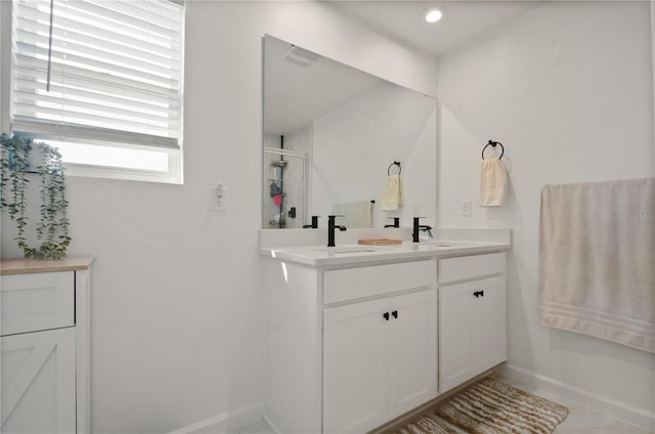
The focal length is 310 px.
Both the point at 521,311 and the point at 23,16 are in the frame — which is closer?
the point at 23,16

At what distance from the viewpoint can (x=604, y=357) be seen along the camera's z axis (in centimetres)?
174

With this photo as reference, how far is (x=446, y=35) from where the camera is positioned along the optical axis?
2.31 metres

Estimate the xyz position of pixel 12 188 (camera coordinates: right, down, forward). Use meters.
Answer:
(-1.18, -0.11, 1.17)

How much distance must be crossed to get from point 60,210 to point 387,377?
62.1 inches

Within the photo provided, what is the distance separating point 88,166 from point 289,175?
935mm

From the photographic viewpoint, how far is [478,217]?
231cm

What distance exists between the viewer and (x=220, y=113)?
160 cm

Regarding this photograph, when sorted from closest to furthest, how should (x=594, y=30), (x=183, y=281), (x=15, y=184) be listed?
1. (x=15, y=184)
2. (x=183, y=281)
3. (x=594, y=30)

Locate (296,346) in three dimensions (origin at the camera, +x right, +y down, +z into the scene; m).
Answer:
(-0.14, 0.59, 1.43)

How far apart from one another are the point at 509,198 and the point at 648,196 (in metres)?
0.68

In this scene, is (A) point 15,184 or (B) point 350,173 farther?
(B) point 350,173

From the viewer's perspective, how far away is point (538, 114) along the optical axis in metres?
2.01

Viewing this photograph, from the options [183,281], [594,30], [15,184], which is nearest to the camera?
[15,184]

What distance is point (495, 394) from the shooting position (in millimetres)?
1903

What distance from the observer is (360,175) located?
85.1 inches

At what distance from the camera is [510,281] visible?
2148 mm

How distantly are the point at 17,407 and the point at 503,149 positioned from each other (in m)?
2.71

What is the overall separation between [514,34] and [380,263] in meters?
1.92

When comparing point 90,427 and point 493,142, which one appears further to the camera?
point 493,142

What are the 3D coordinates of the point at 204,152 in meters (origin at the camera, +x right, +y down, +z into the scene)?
(-0.61, -0.32, 1.55)

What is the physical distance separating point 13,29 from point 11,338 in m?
1.15

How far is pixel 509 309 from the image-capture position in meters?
2.15
